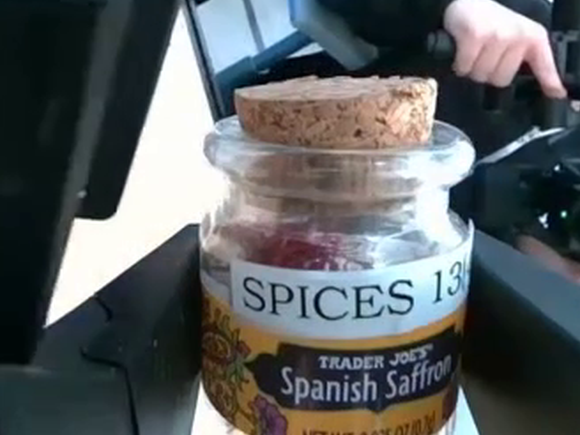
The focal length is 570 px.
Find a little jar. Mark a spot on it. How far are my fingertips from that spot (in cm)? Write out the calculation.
Where the fingertips would meet: pixel (315, 240), depth ≈ 11.0 cm
Little jar: pixel (335, 237), depth ≈ 7.3 cm
Forward = object depth − fingertip depth = 7.3 − 11.0 = -3.7 cm
Right of the fingertips ≈ -0.1 cm
Down from the fingertips ≈ -0.7 cm
Straight-line distance = √(forward² + right² + down²) = √((-3.7)² + (-0.1)² + (-0.7)²) = 3.8 cm
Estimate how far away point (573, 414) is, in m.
0.062
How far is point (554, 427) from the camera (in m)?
0.065
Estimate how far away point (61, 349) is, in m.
0.061
